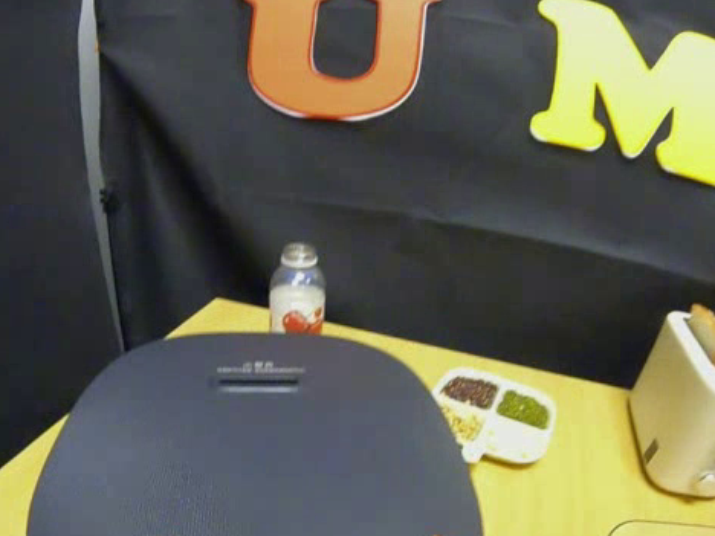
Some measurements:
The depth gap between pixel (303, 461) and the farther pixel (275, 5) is 47.8 cm.
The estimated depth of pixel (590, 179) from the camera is 66.4 cm.
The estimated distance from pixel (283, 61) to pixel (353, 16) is 13.9 cm.
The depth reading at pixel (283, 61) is 70.9 cm.
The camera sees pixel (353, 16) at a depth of 66.9 cm.
